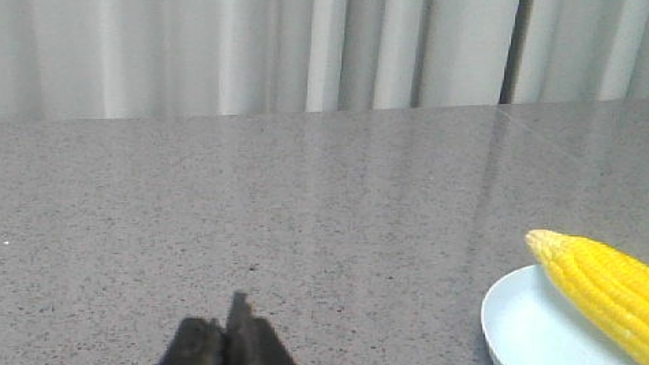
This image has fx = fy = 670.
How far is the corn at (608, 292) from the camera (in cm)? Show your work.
Actual size ≈ 4.5 cm
Opposite edges: (587, 316), (637, 260)
Apparent size = √((637 − 587)² + (316 − 260)²) = 75 px
Depth = focal length × actual size / apparent size = 670 × 4.5 / 75 = 40.2 cm
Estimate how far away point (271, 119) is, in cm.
77.8
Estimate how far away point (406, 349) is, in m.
0.40
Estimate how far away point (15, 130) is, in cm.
73.4
